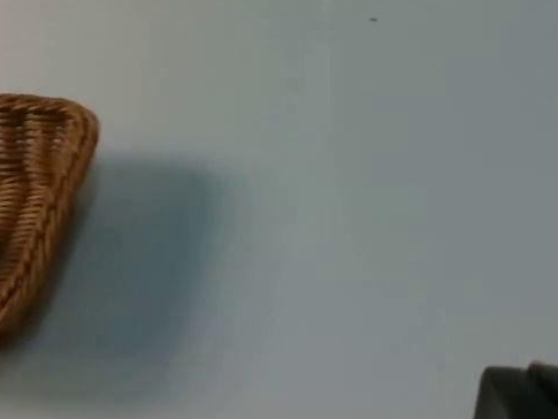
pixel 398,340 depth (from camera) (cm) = 43.4
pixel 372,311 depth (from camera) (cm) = 44.9
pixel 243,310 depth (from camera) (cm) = 45.1
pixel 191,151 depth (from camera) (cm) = 55.4
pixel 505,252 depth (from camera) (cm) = 48.0
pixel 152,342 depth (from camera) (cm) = 43.5
